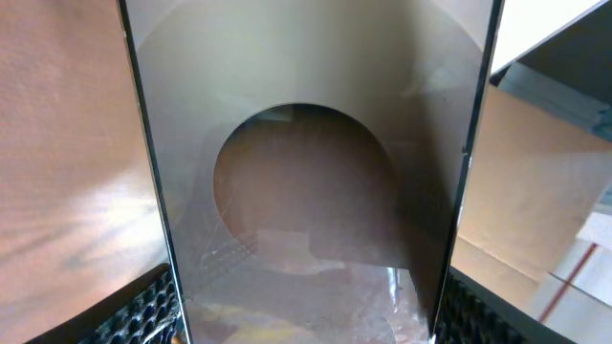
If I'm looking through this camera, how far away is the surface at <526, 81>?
About 829 millimeters

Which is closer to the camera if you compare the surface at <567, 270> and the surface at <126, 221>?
The surface at <126, 221>

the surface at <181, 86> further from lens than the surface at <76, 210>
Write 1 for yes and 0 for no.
0

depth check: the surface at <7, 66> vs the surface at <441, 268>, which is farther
The surface at <7, 66>

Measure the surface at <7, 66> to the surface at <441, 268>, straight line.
About 222 millimeters

